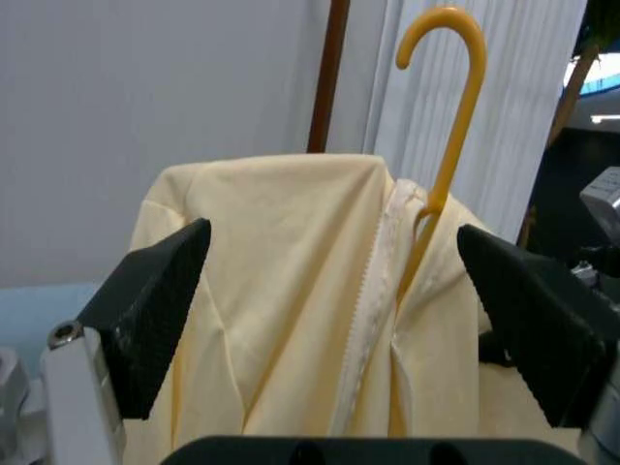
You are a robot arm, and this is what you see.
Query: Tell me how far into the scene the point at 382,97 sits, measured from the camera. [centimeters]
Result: Estimated at 115.9 cm.
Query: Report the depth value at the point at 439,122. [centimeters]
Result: 106.8 cm.
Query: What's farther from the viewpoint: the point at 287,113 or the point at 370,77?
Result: The point at 370,77 sits farther back.
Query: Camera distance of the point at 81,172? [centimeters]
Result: It's 56.0 cm away.
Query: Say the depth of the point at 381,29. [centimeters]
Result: About 112.6 cm from the camera.
